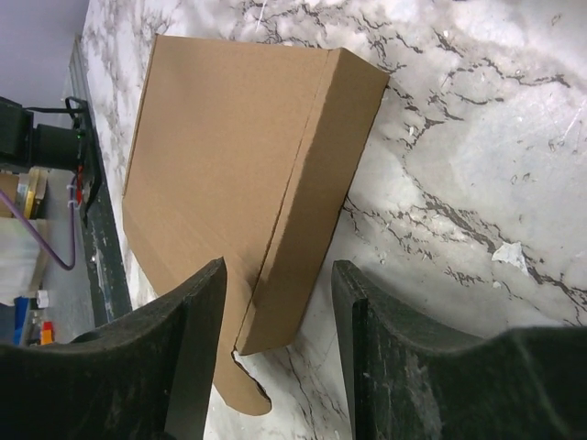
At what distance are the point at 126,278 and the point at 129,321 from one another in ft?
1.099

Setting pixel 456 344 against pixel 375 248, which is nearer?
pixel 456 344

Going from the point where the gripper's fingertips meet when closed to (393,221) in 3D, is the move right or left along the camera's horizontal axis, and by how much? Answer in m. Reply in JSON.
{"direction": "right", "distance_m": 0.045}

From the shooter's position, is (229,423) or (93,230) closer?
(229,423)

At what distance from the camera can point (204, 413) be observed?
0.108 m

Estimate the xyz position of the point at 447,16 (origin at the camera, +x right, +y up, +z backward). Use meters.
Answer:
(0.054, 0.073, -0.128)

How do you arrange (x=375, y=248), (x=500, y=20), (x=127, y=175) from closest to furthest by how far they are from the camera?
1. (x=500, y=20)
2. (x=375, y=248)
3. (x=127, y=175)

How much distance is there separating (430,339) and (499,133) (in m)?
0.077

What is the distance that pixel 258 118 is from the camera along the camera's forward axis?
0.157 m

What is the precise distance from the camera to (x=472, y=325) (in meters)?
0.116

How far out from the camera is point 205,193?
18.9 centimetres

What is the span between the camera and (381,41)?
0.149m

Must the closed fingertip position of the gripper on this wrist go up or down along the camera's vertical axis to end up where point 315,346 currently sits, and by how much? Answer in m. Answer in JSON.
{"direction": "down", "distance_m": 0.040}

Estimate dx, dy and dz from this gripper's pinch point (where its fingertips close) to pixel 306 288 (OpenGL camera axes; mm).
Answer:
(12, -12, -18)

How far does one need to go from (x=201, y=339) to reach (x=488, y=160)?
0.104 meters

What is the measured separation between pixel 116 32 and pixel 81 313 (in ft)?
1.304

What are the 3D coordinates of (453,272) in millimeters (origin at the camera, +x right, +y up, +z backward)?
(54, -17, -122)

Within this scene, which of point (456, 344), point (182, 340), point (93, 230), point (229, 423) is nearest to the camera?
point (456, 344)

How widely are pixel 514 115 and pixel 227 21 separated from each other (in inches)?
8.10

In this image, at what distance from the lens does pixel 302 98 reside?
0.138 metres

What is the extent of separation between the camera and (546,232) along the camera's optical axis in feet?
0.336

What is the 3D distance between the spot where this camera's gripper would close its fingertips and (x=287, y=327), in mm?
38

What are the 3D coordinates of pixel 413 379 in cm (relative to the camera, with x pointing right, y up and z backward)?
(1.7, -2.3, -5.3)

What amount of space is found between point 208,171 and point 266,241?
61 mm

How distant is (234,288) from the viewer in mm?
165

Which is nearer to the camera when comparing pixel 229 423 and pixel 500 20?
pixel 500 20

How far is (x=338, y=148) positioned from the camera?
144mm
